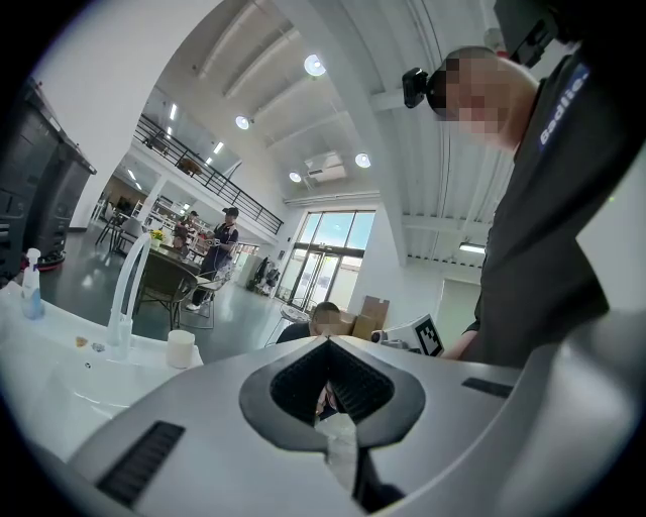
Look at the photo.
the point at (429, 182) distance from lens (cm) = 162.6
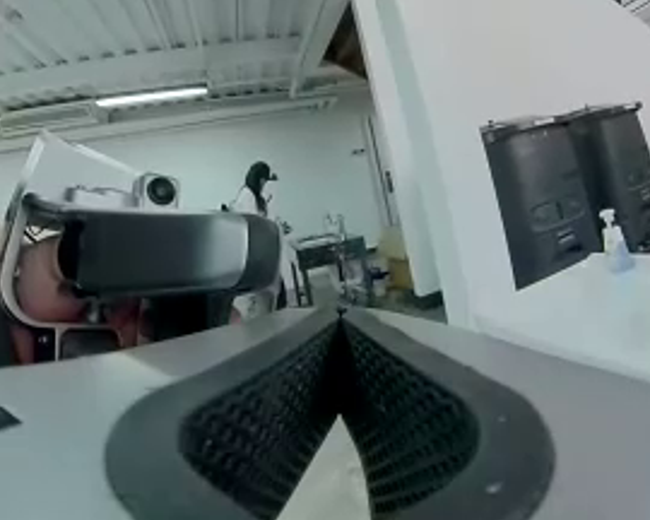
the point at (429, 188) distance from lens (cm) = 151.2
